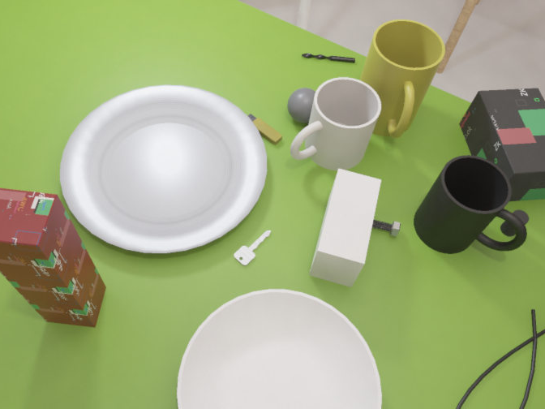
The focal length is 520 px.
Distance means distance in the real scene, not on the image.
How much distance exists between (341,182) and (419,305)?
0.494ft

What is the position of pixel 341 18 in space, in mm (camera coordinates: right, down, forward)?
(228, -614, 1723)

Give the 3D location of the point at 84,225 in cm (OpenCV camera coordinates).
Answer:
(-19.8, 2.2, 54.2)

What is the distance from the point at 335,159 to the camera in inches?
23.89

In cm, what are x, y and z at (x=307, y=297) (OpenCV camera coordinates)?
(3.4, 9.0, 50.3)

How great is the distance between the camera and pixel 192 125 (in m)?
0.638

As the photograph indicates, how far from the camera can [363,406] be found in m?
0.467

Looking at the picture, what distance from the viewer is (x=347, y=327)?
0.494 m

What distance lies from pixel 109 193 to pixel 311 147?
0.781 feet

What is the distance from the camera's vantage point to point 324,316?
1.654 ft

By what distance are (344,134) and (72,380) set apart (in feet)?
1.206

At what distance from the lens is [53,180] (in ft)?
1.930

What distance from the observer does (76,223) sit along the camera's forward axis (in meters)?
0.563

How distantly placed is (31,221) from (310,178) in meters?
0.337

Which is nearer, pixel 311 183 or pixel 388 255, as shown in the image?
pixel 388 255

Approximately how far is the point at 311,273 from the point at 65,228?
258 mm

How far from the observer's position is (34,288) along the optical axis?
425 mm

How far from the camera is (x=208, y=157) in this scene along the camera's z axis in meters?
0.617

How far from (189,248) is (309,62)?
32.8cm
